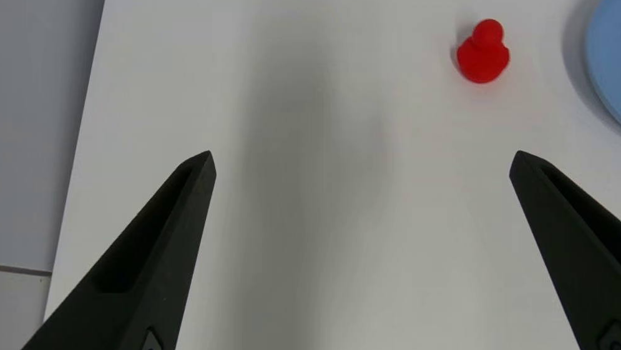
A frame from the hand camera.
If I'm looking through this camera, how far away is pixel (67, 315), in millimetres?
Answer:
Pixel (67, 315) sits about 71 mm away.
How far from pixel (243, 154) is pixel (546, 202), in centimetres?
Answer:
~30.6 cm
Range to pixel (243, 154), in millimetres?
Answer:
Around 377 mm.
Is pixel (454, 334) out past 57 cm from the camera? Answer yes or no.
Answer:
No.
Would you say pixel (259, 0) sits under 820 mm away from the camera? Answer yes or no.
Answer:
Yes.
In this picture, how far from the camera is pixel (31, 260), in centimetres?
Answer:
I'd say 35.3 cm.
